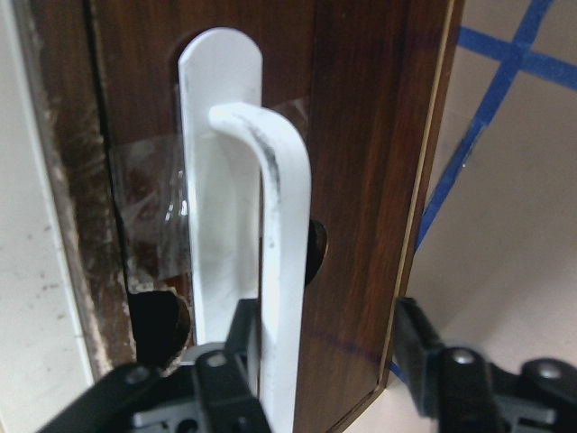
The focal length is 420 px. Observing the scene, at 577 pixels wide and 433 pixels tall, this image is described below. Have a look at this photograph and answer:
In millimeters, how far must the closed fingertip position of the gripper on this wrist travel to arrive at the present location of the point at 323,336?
83

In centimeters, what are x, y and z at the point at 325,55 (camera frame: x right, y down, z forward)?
(1.1, -6.0, 15.8)

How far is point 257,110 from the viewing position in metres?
0.12

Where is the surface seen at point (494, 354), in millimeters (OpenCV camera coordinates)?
(126, 88, 266)

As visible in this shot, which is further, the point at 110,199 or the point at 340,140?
the point at 340,140

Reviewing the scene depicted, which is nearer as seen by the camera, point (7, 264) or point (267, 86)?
point (7, 264)

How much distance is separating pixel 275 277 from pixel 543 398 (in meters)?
0.07

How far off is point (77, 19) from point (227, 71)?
41 mm

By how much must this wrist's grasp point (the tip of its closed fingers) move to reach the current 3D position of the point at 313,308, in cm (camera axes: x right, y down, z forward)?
(-0.2, 0.9, 5.8)

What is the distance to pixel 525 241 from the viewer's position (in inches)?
9.10

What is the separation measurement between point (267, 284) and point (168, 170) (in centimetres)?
4.6

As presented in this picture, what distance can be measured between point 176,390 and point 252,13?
109 millimetres

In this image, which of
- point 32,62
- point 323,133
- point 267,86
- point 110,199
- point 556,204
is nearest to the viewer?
point 32,62

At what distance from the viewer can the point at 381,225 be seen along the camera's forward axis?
23.9 centimetres

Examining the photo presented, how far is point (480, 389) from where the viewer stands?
0.09 meters

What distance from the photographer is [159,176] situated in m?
0.12

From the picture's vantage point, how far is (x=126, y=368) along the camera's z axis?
102mm

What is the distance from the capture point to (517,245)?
0.23 meters

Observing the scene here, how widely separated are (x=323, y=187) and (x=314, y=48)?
0.06 metres

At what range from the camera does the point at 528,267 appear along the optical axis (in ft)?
0.77

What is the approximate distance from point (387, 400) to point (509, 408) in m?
0.27

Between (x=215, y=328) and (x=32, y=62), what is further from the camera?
(x=215, y=328)

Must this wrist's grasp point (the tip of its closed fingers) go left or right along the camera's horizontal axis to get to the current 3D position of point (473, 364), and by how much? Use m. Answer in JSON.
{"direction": "right", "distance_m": 0.033}

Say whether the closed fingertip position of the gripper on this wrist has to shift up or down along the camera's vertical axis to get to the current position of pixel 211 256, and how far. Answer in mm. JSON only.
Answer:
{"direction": "up", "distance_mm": 24}

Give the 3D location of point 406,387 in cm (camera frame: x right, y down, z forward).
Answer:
(8.5, 13.3, 32.4)

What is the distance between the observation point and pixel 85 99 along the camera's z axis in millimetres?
103

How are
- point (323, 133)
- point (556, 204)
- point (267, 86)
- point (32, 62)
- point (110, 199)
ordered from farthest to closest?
point (556, 204) > point (323, 133) > point (267, 86) > point (110, 199) > point (32, 62)
